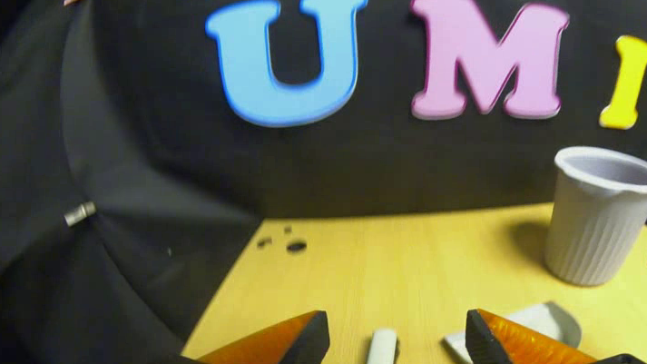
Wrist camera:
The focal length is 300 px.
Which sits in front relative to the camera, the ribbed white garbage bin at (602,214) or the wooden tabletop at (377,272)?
ribbed white garbage bin

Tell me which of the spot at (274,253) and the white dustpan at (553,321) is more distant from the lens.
spot at (274,253)

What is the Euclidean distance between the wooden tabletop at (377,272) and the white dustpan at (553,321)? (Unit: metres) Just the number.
0.340

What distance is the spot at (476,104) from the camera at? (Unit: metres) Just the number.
0.478

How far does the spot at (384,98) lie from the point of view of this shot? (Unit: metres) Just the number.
0.506

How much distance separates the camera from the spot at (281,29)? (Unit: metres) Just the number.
0.451

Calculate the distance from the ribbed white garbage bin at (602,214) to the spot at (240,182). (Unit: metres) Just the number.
0.695

